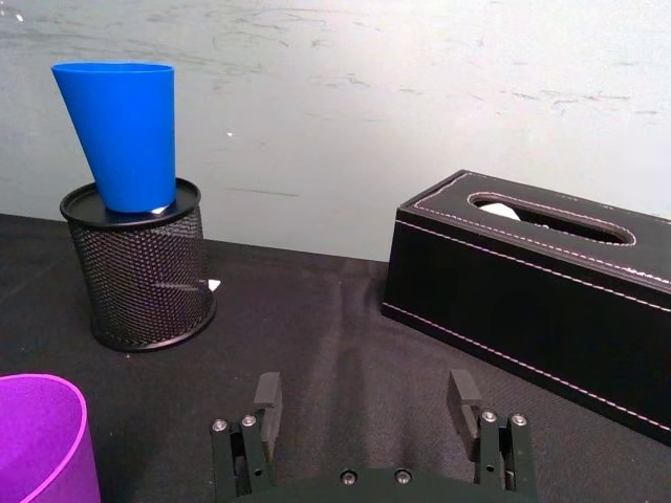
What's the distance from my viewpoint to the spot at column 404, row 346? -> Maybe 12.0 in.
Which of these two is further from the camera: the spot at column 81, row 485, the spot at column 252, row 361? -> I'd go with the spot at column 252, row 361.
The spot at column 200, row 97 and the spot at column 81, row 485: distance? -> Somewhere around 23.6 in.
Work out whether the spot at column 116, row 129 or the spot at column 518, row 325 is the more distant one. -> The more distant is the spot at column 518, row 325.
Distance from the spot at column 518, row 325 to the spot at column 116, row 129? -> Just about 10.7 in.
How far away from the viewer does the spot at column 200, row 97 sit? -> 24.7 in.
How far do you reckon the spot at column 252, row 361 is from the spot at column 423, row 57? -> 18.3 in or so.
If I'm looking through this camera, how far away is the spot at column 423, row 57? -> Around 21.6 in.
